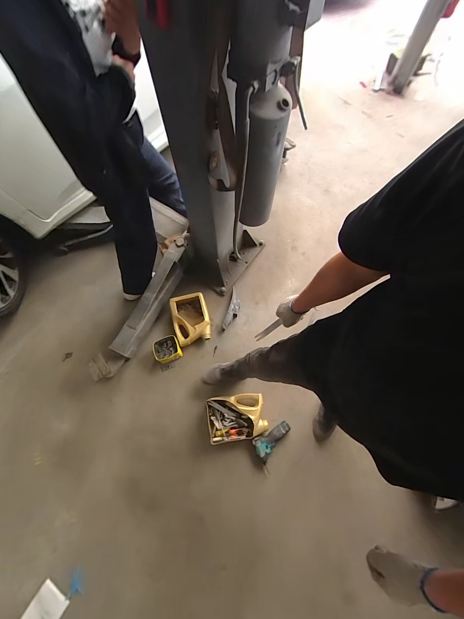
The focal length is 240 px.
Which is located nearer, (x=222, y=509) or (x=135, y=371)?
(x=222, y=509)

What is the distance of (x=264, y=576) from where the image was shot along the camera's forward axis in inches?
40.93

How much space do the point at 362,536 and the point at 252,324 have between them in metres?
1.078

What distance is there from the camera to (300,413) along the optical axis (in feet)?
4.211

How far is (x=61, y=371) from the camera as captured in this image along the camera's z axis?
4.601ft

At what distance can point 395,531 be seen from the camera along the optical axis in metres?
1.042

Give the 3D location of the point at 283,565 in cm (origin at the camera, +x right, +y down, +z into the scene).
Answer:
(22.4, 111.9, 106.1)

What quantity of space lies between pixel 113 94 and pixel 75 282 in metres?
1.081

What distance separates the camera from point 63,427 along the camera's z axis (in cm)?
125.5

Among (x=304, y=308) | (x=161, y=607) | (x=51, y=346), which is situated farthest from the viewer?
(x=51, y=346)

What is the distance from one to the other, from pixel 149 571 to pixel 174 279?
137.0 centimetres

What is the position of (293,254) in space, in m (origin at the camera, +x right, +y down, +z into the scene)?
(0.415, -0.372, 1.648)

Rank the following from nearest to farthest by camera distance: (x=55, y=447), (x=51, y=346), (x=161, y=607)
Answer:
(x=161, y=607) → (x=55, y=447) → (x=51, y=346)

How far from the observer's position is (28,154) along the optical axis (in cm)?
111.7

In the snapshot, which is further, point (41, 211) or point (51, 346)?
point (51, 346)

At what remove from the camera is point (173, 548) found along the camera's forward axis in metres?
1.080

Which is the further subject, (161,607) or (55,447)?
(55,447)

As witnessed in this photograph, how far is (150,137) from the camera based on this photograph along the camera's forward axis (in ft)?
5.139

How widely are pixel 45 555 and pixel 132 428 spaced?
57.9 cm

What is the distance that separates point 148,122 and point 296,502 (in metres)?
2.208

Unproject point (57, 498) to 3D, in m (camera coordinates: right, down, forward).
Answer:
(-0.816, 0.882, 1.133)

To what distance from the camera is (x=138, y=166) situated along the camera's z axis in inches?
36.20

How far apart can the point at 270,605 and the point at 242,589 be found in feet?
0.404
